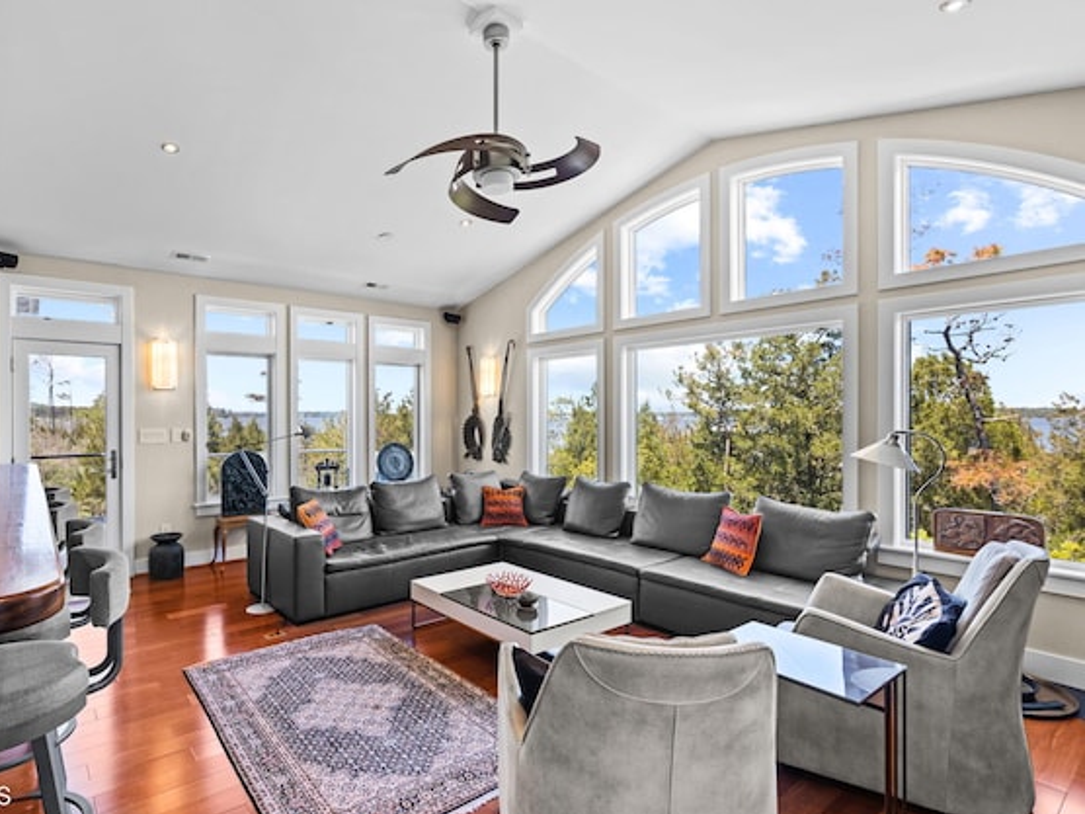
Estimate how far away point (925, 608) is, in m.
2.278
